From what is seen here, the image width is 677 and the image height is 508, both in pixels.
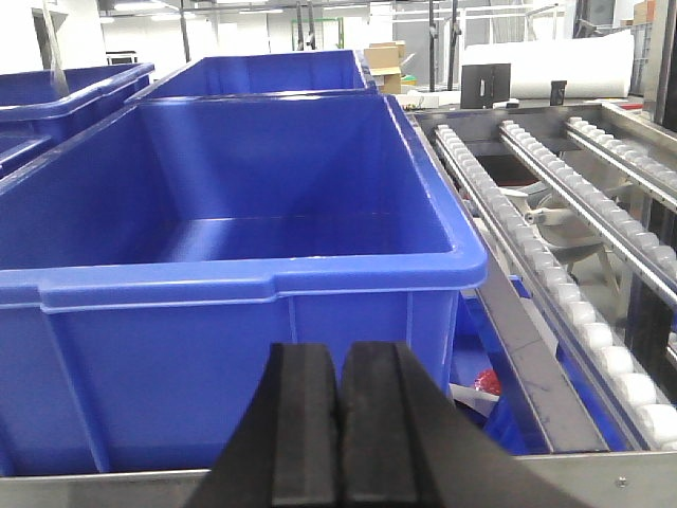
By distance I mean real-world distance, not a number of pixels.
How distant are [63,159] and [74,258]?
9.5 cm

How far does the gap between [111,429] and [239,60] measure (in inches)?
36.73

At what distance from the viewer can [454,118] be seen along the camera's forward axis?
4.084 ft

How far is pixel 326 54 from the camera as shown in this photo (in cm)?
113.1

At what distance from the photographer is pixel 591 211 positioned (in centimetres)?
80.1

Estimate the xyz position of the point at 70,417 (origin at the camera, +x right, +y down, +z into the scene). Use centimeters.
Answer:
(-17.2, 11.7, 34.0)

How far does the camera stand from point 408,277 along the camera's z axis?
286 millimetres

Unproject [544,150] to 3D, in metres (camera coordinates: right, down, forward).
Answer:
(0.397, -0.164, 1.015)

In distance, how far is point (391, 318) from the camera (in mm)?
306

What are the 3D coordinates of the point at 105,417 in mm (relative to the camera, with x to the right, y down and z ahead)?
(-150, 117, 342)

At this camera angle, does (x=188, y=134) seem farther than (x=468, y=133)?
No

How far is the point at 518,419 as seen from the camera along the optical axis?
40.3 centimetres

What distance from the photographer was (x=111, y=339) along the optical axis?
31.0cm

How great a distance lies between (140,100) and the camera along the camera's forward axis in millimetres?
711

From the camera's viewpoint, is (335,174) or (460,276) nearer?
(460,276)

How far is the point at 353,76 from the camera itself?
3.391 ft

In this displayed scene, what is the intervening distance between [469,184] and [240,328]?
0.71m

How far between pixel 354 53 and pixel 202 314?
2.891 feet

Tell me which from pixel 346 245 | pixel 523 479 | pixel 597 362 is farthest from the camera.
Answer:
pixel 346 245

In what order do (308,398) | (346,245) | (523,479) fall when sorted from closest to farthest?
(523,479) → (308,398) → (346,245)

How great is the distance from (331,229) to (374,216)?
68 millimetres

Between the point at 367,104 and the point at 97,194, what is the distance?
0.34 metres

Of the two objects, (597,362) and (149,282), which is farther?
(597,362)
